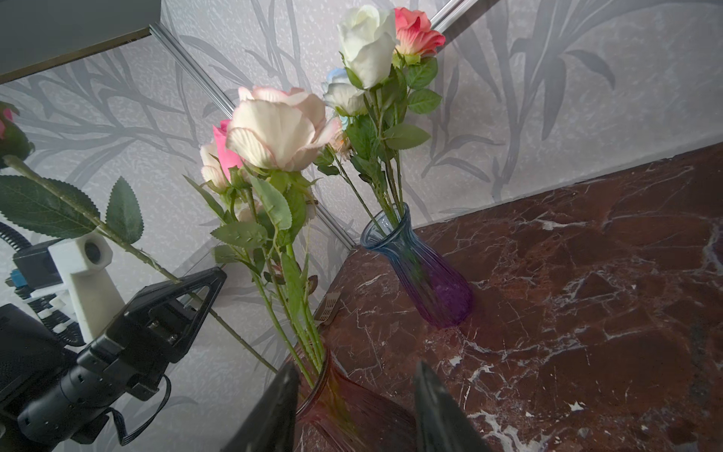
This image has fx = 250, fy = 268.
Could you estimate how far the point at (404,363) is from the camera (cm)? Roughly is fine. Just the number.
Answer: 48
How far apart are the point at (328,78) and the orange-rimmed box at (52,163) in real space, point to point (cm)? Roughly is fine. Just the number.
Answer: Can't see any orange-rimmed box.
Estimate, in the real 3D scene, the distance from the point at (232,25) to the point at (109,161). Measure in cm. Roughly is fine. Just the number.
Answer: 47
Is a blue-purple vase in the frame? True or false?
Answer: True.
